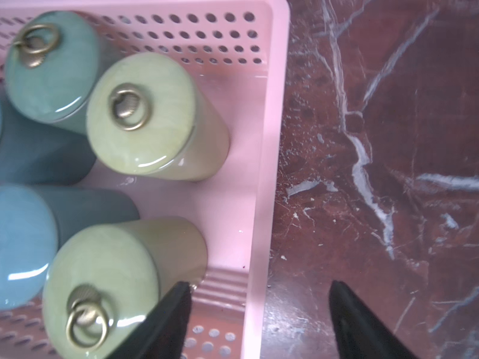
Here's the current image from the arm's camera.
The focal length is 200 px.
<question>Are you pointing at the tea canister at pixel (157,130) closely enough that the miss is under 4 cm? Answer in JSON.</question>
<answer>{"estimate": false}</answer>
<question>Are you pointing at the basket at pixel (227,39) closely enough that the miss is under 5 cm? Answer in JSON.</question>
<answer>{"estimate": false}</answer>
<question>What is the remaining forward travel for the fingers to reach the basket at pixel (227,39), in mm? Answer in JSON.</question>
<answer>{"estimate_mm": 140}</answer>
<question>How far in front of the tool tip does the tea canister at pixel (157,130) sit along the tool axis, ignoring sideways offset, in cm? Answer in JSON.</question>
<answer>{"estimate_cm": 6.0}</answer>
